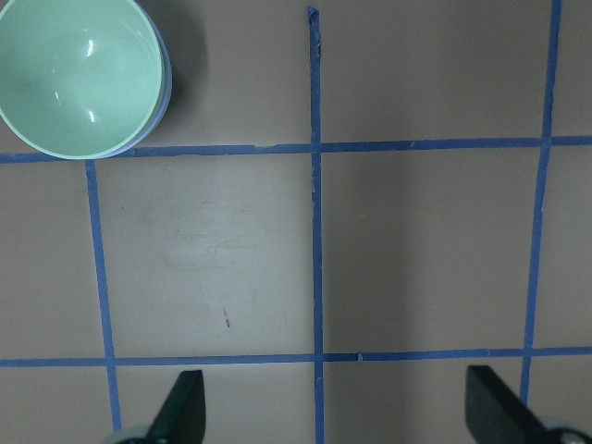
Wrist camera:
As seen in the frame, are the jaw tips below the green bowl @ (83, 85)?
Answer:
yes
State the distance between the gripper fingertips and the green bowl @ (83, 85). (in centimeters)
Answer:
39.9 centimeters
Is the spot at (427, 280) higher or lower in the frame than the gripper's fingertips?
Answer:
higher
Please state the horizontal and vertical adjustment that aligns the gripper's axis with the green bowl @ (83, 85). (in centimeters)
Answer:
left by 22.8 centimeters; up by 16.4 centimeters
